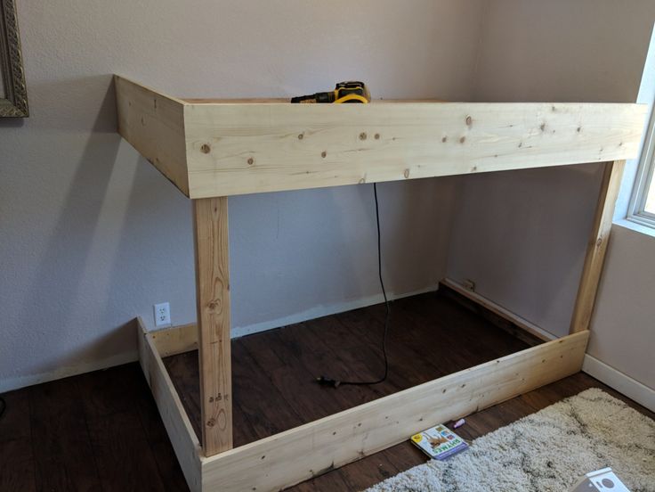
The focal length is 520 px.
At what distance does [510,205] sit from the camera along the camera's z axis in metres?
2.55

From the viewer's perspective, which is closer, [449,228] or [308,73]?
[308,73]

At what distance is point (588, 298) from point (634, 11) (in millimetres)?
1117

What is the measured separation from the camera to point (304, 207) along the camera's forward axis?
7.79ft

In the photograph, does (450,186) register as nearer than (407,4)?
No

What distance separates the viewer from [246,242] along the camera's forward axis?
2.28 meters

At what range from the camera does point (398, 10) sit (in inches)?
90.9

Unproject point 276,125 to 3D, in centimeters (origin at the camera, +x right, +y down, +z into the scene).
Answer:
(-12, -28, 120)

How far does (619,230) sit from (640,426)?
75 centimetres

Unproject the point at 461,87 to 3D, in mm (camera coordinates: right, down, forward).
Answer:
(674, -795, 2615)

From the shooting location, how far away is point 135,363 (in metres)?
2.16

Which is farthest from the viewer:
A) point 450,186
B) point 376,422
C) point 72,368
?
point 450,186

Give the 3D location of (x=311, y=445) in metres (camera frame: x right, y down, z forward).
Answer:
(-0.05, 0.60, 1.57)

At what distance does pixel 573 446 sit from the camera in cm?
179

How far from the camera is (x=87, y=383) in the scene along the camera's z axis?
202cm

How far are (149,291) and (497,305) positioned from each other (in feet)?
5.58

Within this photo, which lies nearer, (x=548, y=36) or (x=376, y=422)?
(x=376, y=422)

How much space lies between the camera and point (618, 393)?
6.97ft

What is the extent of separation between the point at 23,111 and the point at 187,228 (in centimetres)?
70

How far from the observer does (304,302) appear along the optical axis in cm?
253

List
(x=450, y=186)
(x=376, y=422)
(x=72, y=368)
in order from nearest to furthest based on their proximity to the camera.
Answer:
(x=376, y=422), (x=72, y=368), (x=450, y=186)

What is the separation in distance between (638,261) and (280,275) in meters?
1.48

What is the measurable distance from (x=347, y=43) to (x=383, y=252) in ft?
3.40
